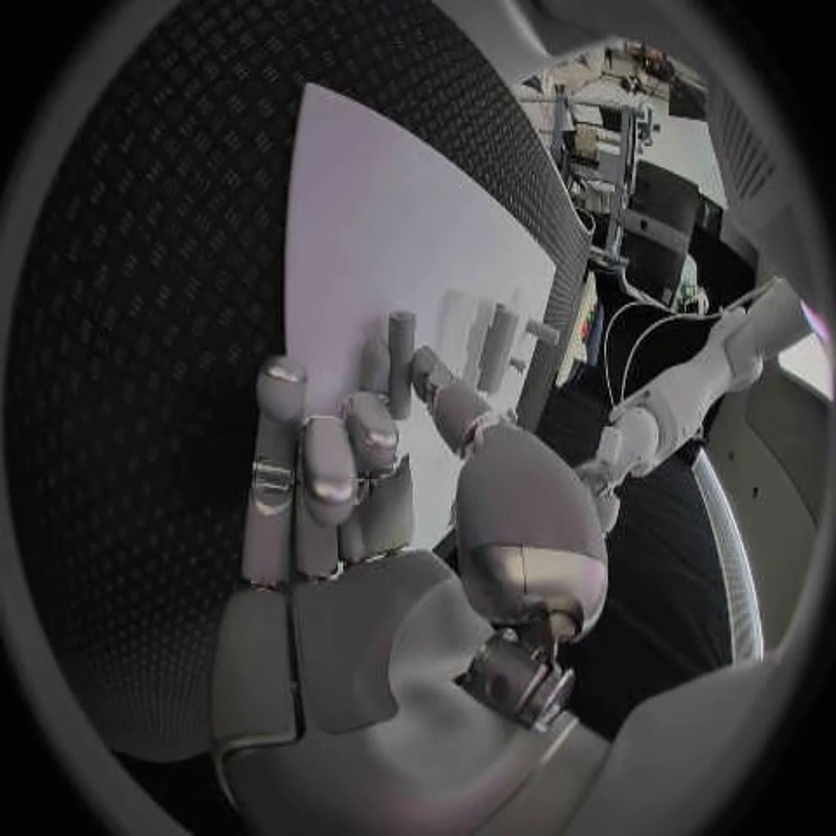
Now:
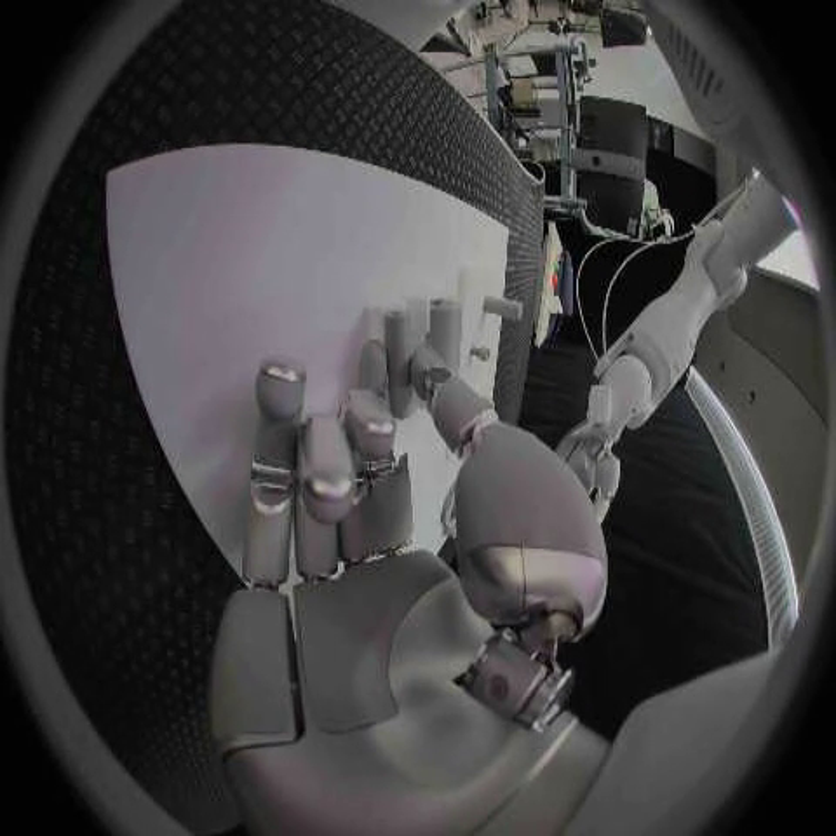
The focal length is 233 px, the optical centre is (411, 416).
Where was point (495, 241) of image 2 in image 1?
[544, 272]
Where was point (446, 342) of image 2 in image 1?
[502, 338]
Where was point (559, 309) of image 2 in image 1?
[584, 356]
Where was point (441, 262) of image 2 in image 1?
[503, 275]
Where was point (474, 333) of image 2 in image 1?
[516, 345]
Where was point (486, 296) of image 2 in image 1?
[529, 318]
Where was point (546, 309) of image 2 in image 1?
[571, 352]
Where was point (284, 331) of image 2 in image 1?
[395, 279]
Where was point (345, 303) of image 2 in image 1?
[437, 278]
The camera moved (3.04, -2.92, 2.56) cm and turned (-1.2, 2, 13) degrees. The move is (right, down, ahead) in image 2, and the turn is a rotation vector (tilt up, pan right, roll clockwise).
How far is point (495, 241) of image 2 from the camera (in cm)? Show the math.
In image 1: (544, 272)
Lens distortion: too large to triangulate
Estimated depth ≈ 25.6 cm
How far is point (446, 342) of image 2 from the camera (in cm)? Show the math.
In image 1: (502, 338)
Lens distortion: too large to triangulate
Estimated depth ≈ 15.3 cm
